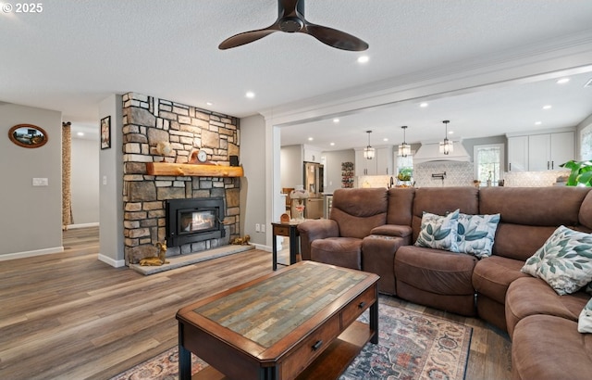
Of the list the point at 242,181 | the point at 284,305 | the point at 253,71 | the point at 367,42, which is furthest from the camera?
the point at 242,181

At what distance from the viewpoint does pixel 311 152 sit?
28.8 ft

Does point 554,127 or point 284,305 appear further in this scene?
point 554,127

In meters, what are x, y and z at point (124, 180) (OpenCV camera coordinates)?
(-2.41, -0.14, 3.88)

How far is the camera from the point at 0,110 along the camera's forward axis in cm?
418

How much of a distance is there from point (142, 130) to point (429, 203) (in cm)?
386

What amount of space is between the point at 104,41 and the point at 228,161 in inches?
109

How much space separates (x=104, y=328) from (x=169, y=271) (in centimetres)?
149

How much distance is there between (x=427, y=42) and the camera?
2.55 m

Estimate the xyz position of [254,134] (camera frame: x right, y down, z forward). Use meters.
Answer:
(-0.74, -1.00, 5.00)

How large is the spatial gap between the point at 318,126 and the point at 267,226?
250cm

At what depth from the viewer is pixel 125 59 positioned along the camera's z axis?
2814 mm

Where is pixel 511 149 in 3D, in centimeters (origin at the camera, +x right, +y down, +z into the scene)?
(507, -95, 648)

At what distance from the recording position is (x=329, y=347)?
1726 mm

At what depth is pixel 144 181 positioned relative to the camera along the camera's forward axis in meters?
3.92

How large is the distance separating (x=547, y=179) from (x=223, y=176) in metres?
7.19

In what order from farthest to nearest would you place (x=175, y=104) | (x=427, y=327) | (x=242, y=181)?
(x=242, y=181) → (x=175, y=104) → (x=427, y=327)

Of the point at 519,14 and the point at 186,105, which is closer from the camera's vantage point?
the point at 519,14

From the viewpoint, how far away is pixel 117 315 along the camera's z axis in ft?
7.87

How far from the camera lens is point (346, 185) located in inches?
357

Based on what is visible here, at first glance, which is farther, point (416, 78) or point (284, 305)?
point (416, 78)

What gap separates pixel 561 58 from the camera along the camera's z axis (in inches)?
99.9

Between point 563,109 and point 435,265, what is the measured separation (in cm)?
438
